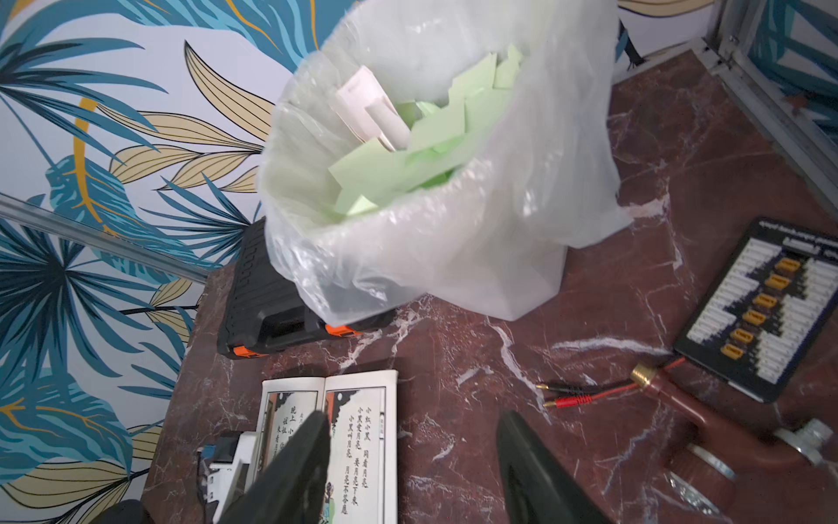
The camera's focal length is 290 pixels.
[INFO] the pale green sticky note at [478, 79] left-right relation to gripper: right
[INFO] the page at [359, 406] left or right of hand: left
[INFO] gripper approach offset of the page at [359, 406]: 9 inches
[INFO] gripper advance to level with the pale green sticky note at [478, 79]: 9 inches
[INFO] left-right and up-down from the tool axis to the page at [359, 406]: left 3 inches; down 11 inches
